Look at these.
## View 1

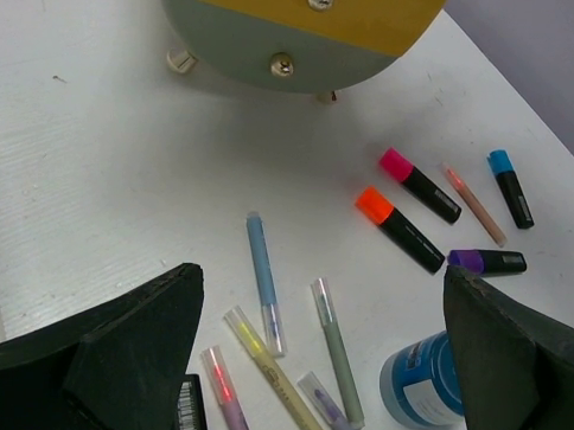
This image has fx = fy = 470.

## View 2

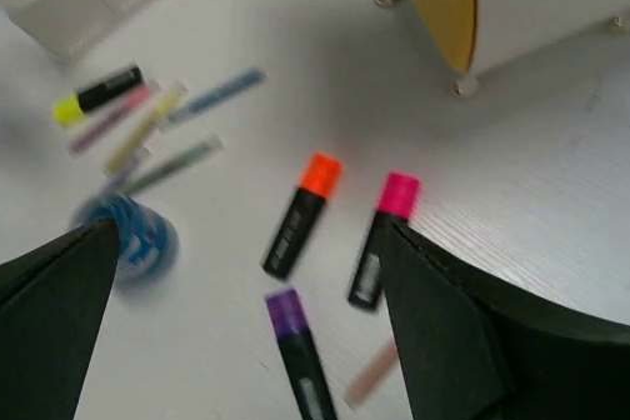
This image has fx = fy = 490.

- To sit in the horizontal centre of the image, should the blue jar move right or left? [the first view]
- Left
